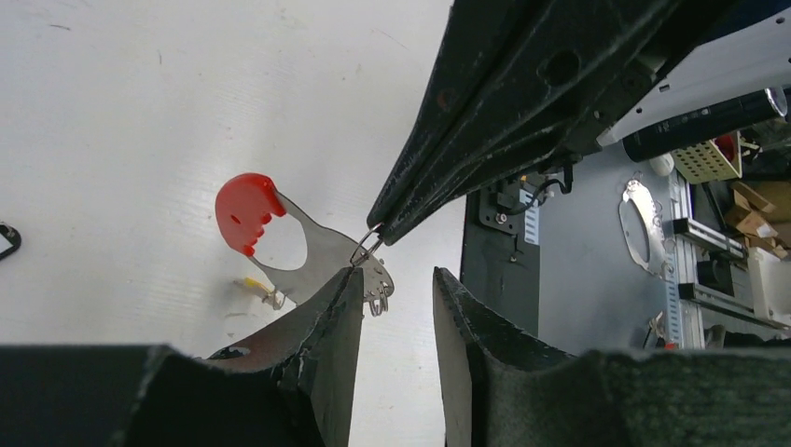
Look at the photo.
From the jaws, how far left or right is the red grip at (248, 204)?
7.0 centimeters left.
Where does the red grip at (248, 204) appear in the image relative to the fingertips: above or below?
Above.
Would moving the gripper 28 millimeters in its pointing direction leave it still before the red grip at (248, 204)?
Yep.
